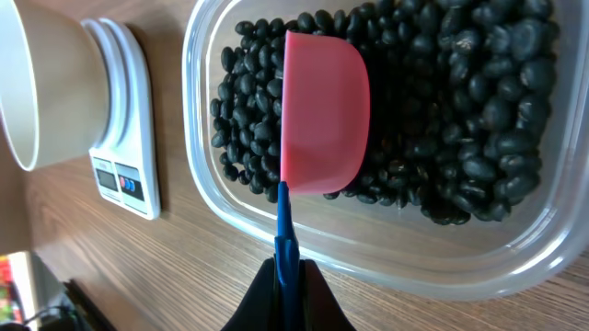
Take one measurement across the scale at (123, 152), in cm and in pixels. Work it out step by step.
Real size ≈ 21.4 cm
Edges: (111, 20), (127, 209)
Apparent size = √((127 − 111)² + (209 − 20)²) = 190 px
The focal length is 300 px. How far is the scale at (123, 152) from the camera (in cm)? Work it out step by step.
Depth = focal length × real size / apparent size = 300 × 21.4 / 190 = 33.8 cm
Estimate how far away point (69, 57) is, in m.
0.258
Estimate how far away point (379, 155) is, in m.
0.132
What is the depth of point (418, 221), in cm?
16.1
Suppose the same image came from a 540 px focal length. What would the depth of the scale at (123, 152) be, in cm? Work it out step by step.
Depth = focal length × real size / apparent size = 540 × 21.4 / 190 = 60.8 cm
